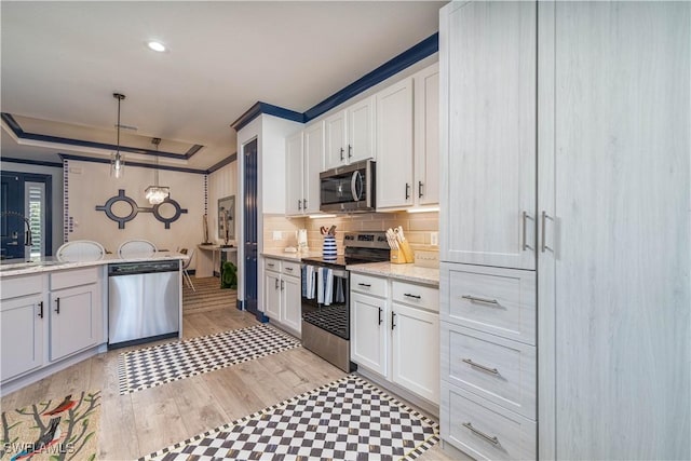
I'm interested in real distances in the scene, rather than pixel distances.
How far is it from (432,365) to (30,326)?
2915 millimetres

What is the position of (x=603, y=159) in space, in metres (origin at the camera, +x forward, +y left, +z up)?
(1.12, -0.94, 0.26)

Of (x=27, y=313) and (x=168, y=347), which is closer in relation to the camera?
(x=27, y=313)

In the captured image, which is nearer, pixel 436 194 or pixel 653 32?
pixel 653 32

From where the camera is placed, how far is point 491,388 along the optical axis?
1.43 meters

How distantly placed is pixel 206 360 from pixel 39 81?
3.28 meters

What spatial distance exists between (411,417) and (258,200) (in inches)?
115

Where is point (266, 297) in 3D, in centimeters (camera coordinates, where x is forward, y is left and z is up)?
(371, 96, -81)

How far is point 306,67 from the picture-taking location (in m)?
2.87

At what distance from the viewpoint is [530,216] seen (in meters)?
1.30

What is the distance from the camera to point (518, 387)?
1343 millimetres

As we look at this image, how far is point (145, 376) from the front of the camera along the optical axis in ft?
8.02

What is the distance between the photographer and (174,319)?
3.28 m

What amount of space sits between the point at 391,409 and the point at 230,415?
3.40 ft

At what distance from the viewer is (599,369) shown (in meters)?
1.14

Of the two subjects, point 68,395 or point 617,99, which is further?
point 68,395

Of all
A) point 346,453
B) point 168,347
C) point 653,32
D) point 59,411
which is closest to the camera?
point 653,32

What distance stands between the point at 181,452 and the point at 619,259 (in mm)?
2192

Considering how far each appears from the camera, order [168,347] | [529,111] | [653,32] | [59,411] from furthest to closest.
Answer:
[168,347] → [59,411] → [529,111] → [653,32]

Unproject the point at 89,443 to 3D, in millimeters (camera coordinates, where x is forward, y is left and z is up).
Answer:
(1669, 1403, -1164)

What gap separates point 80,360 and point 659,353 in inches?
153

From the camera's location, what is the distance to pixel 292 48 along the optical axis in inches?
100

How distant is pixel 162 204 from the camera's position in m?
7.05
